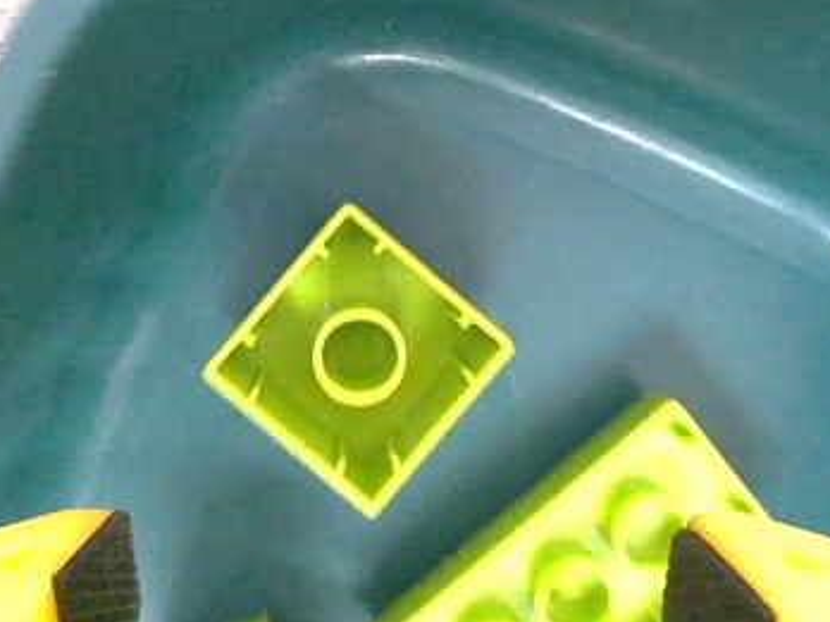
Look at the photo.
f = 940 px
The camera is separated from the lime green lego at <361, 356> by 5.4 inches.
Straight-line range from the fingertips to the dark teal tray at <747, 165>: 3.6 inches.
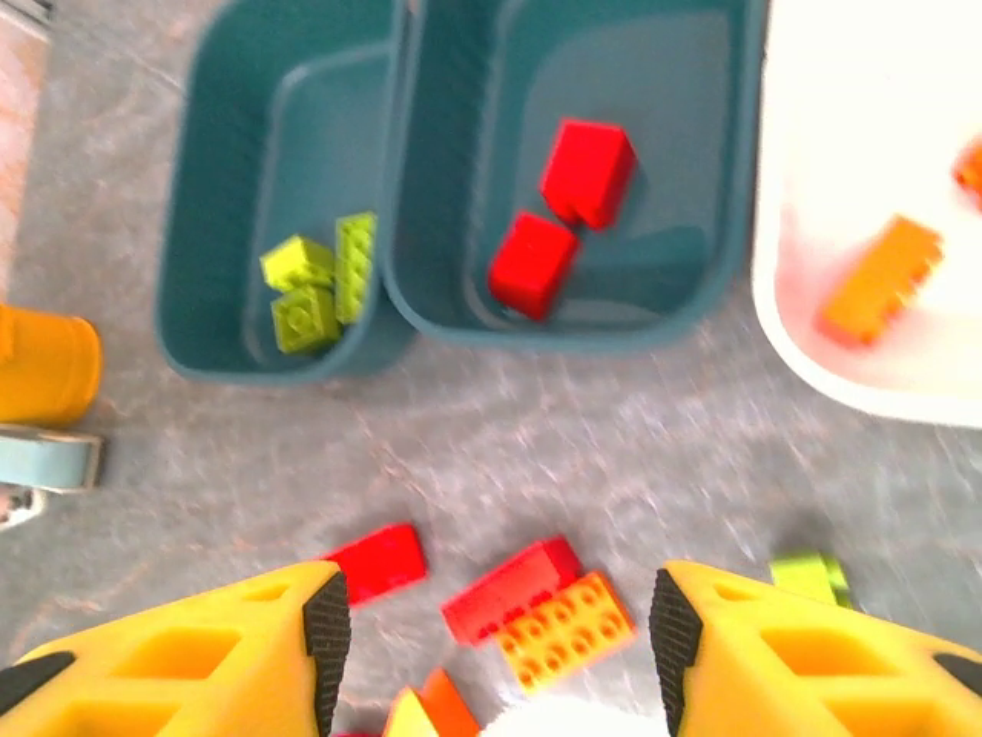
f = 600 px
The camera is separated from the square green brick at <304, 321> by 14.3 inches.
Straight-line range from the fingertips to the orange lego at <881, 283>: 8.2 inches.
